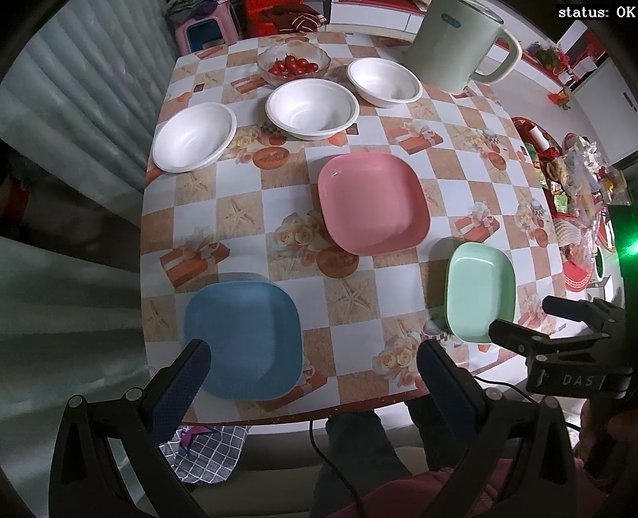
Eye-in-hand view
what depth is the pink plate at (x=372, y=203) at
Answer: About 277 mm
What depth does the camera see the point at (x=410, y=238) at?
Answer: About 274 mm
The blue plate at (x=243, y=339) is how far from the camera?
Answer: About 251 mm
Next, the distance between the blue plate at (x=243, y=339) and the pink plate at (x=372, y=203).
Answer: About 213 mm
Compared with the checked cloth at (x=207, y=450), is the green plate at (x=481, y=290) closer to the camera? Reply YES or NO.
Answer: YES
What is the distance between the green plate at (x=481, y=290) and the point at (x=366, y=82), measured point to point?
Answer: About 360 mm
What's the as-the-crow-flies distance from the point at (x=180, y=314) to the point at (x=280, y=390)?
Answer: About 143 mm
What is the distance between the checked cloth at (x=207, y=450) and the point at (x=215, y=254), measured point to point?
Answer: About 633 mm
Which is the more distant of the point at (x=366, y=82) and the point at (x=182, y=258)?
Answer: The point at (x=366, y=82)
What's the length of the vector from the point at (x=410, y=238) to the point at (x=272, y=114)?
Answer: About 229 mm
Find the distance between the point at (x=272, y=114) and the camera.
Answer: About 255 mm
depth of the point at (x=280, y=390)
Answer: About 240 mm
